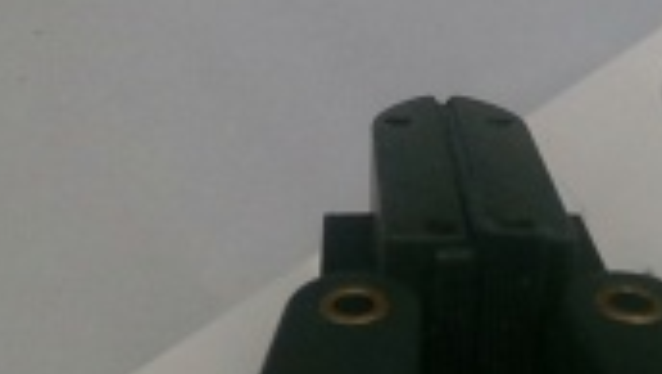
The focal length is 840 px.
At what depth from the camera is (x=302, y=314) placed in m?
0.07

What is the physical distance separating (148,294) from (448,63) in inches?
3.41

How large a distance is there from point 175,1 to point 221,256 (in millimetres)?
72

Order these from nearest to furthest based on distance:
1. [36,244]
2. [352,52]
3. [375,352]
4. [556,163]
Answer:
[375,352], [556,163], [36,244], [352,52]

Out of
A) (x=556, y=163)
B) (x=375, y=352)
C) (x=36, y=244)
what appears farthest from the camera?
(x=36, y=244)

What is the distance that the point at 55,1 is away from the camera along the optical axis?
210 mm

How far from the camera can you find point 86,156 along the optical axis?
0.615ft

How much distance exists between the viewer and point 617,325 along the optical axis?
68 millimetres

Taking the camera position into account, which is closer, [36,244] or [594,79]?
[594,79]

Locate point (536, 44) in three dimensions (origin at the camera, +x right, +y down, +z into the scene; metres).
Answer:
(0.050, -0.035, 0.200)

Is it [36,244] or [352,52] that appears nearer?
[36,244]

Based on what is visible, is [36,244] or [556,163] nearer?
[556,163]

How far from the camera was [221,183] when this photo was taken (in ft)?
0.60

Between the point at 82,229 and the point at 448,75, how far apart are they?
0.293ft

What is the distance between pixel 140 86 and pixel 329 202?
0.178ft

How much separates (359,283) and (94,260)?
0.367 ft

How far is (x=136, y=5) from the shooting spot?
0.21 metres

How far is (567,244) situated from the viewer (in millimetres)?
76

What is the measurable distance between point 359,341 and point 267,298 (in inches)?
2.72

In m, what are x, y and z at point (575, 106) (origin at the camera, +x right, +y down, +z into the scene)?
(0.045, -0.015, 0.153)

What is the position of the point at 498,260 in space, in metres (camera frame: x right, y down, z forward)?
(0.015, 0.007, 0.076)

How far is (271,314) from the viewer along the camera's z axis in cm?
13.5

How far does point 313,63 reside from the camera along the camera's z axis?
0.20m
